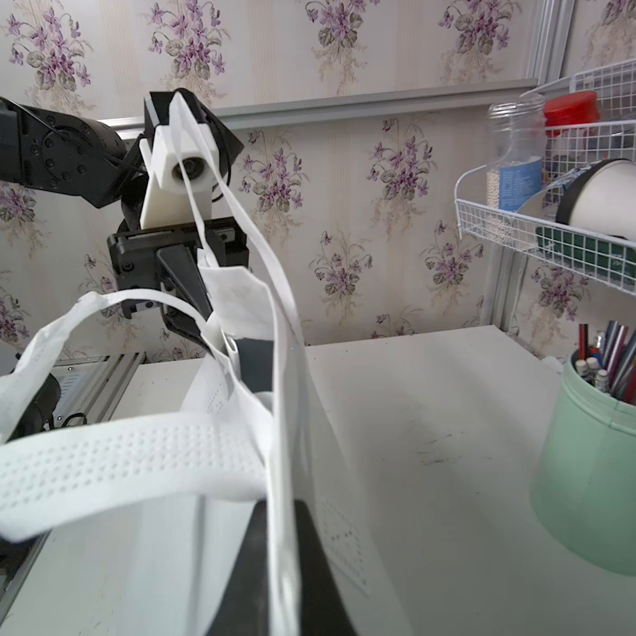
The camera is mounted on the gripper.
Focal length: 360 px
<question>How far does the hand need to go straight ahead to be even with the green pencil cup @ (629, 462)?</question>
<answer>13.8 cm</answer>
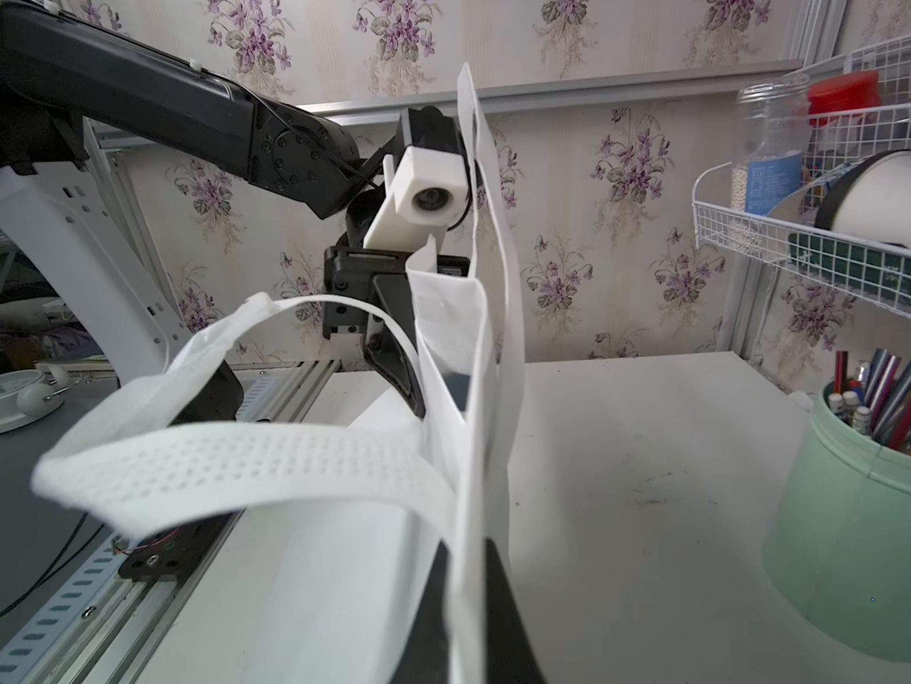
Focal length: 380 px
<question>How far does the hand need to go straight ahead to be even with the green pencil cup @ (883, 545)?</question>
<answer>10.4 cm</answer>
